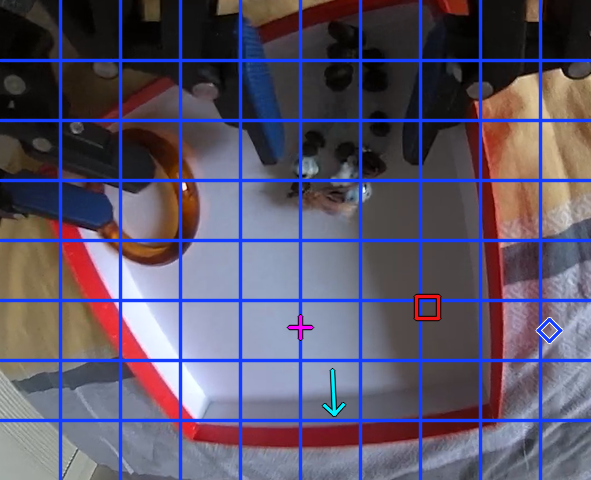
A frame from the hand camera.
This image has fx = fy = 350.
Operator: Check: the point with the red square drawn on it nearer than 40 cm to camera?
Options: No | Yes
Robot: Yes
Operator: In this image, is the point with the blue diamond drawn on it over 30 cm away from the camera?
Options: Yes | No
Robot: No
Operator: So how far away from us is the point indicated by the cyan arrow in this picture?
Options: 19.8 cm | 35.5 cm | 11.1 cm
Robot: 19.8 cm
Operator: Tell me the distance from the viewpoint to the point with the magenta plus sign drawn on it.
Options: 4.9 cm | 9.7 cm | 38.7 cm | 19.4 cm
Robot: 19.4 cm
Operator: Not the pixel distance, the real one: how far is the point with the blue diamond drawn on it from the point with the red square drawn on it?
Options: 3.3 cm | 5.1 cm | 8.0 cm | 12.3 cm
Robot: 8.0 cm
